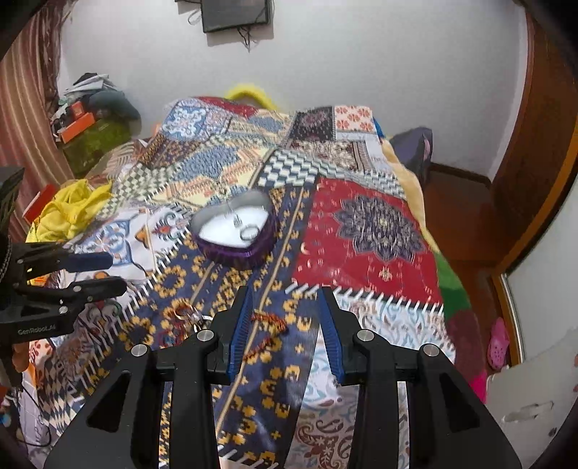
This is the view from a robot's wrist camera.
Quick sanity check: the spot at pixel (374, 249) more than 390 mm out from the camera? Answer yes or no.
No.

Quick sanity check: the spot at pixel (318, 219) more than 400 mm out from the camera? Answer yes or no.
No.

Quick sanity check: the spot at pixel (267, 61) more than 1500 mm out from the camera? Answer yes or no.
No.

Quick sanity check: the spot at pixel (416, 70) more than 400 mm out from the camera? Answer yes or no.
Yes.

